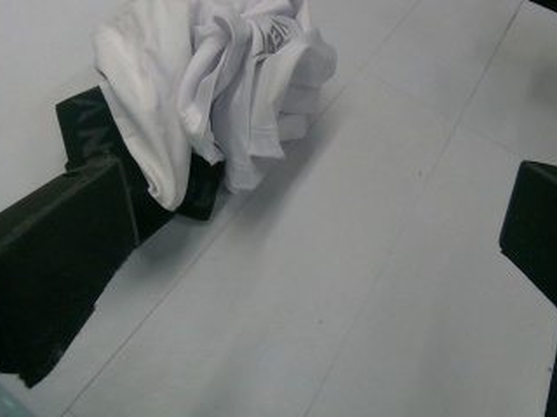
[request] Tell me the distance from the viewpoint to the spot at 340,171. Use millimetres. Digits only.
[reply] 261
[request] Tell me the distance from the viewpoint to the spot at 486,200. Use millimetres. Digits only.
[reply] 267
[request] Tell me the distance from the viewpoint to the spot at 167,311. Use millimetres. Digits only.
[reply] 198
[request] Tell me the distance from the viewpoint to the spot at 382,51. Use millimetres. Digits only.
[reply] 338
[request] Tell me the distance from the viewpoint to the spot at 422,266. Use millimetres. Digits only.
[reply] 232
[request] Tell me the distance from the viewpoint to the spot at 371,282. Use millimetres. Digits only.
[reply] 221
